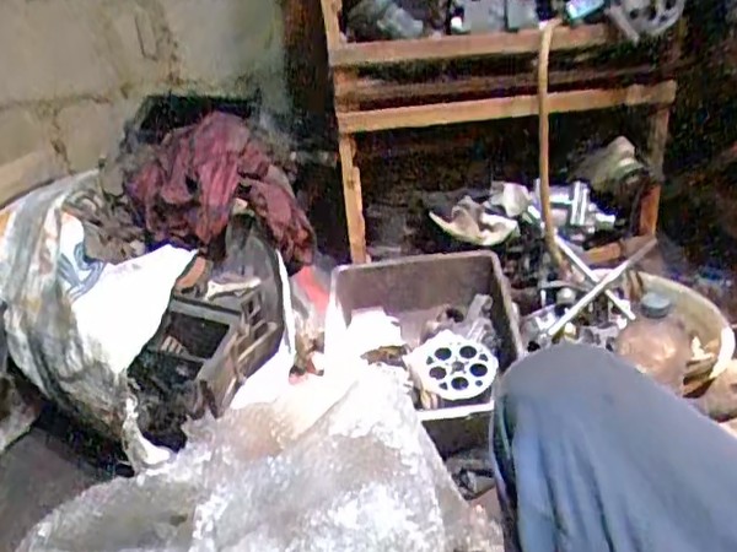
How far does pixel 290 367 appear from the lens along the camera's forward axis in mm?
1252

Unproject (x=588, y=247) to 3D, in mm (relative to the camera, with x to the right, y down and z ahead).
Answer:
(432, -57, 1388)

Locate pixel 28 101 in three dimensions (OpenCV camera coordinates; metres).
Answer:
(-0.702, -0.362, 1.465)

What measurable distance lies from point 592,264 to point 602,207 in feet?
0.37

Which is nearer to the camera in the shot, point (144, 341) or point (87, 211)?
point (144, 341)

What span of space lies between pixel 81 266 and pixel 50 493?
422 mm

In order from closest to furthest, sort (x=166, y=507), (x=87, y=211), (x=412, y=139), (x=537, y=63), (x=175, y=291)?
1. (x=166, y=507)
2. (x=175, y=291)
3. (x=87, y=211)
4. (x=537, y=63)
5. (x=412, y=139)

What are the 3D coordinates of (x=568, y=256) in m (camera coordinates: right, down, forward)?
(0.374, -0.036, 1.327)

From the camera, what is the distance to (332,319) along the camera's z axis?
131.6cm

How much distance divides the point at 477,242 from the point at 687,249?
43.1cm

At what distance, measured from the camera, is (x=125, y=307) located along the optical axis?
107.8 centimetres

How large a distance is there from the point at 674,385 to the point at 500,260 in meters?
0.39

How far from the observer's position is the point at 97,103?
1528mm

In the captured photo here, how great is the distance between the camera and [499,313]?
1208 millimetres

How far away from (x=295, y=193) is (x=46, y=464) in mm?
645

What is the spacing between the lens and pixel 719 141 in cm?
143.0

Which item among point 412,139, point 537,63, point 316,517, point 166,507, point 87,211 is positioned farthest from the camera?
point 412,139

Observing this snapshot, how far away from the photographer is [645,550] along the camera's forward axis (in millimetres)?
450

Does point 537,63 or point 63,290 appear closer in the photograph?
point 63,290

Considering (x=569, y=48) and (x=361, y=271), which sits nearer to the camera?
(x=569, y=48)

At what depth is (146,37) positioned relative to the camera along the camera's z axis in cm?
151.5

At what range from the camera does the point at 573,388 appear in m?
0.53

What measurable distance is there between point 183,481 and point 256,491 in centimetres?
27.8
